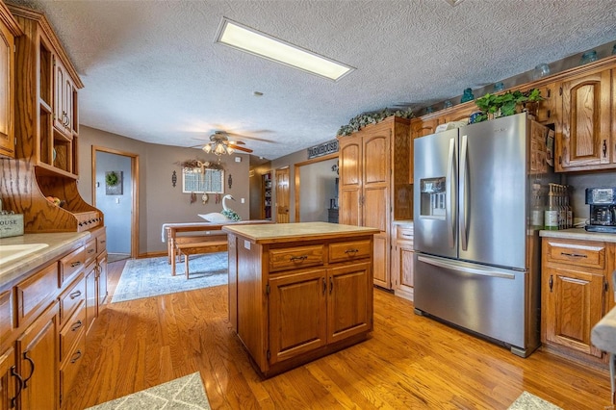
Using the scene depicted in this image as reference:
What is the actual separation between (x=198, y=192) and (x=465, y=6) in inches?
222

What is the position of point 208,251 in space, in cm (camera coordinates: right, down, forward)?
(-151, 71, 408)

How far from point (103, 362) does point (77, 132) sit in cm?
210

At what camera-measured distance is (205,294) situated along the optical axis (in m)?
3.26

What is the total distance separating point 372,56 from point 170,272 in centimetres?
404

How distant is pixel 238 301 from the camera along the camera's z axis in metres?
2.13

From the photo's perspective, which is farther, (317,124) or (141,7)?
(317,124)

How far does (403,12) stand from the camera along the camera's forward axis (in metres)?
1.72

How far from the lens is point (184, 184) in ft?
19.3

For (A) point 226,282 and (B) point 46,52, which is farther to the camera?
(A) point 226,282

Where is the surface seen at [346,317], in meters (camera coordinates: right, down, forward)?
(0.29, 0.84, 2.01)

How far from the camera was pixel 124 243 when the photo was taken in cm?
552

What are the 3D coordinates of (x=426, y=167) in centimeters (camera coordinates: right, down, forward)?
(114, -35, 258)

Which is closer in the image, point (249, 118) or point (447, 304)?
point (447, 304)

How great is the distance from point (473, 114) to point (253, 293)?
2384 millimetres

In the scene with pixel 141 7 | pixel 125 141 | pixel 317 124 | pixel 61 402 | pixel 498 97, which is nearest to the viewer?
pixel 61 402

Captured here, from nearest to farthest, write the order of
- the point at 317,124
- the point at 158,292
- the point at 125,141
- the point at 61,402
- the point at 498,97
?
the point at 61,402
the point at 498,97
the point at 158,292
the point at 317,124
the point at 125,141

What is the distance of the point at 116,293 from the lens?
10.8 feet

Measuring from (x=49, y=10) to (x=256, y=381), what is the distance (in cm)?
265

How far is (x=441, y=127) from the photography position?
265 cm

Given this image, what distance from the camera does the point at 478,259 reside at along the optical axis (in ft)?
7.13

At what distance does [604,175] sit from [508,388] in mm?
1839

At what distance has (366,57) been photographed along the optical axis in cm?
225
